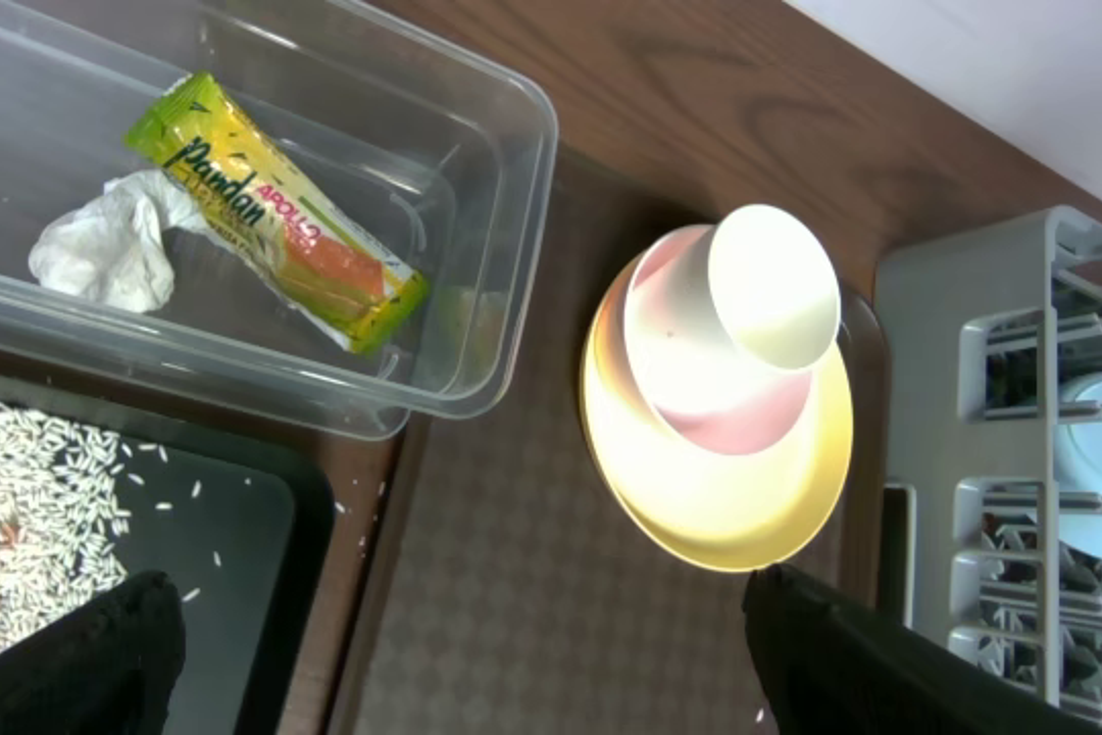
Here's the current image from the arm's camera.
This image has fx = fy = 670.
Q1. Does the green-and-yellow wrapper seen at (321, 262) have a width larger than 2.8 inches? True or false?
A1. false

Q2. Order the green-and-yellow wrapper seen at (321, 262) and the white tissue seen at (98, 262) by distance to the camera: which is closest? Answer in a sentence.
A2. The white tissue is closest.

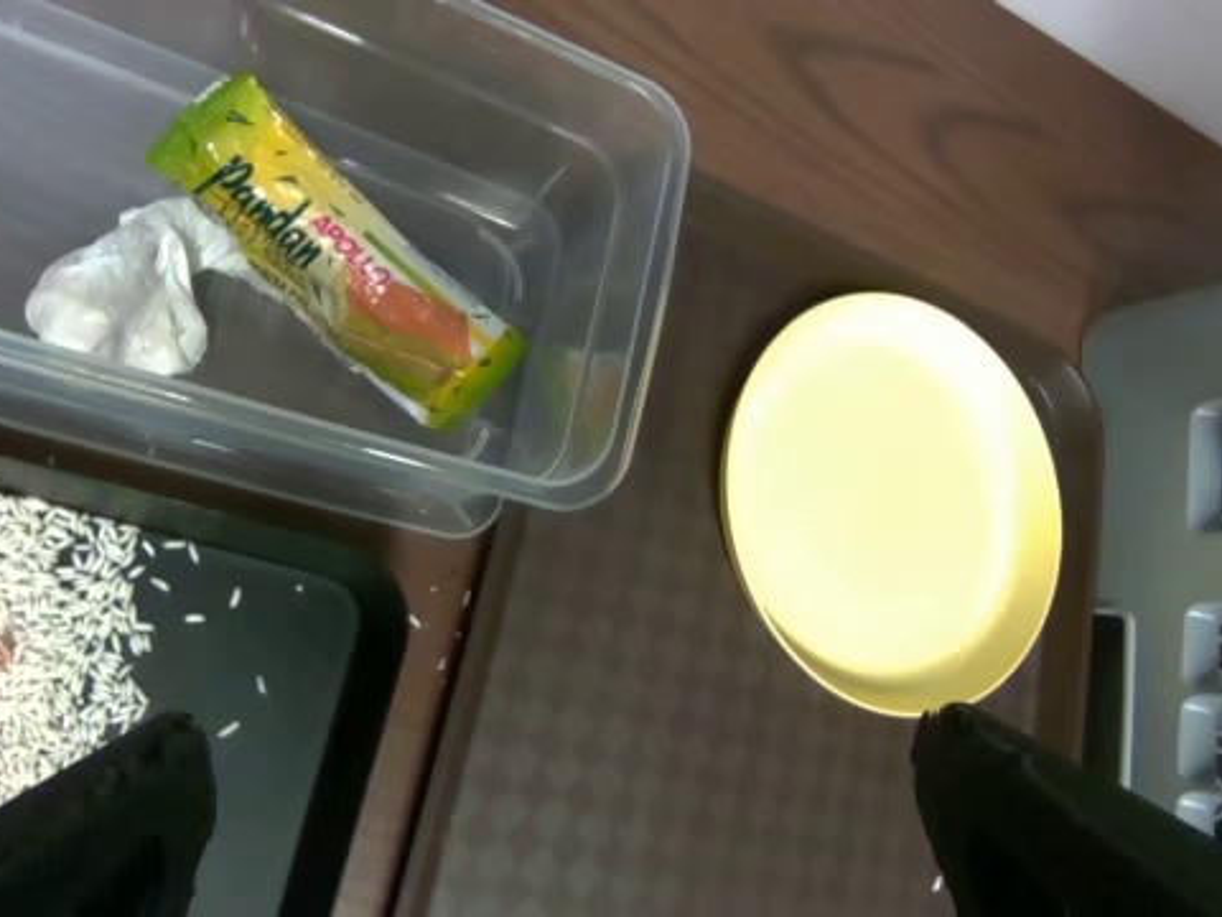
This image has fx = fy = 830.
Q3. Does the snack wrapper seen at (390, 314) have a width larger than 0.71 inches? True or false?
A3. true

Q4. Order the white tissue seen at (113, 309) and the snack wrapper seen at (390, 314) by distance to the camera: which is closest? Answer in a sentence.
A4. The white tissue is closest.

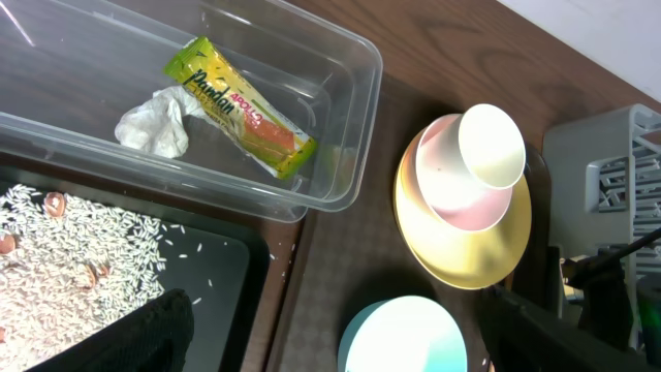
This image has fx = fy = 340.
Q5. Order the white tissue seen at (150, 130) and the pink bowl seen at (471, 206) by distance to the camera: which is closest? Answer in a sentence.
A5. The white tissue is closest.

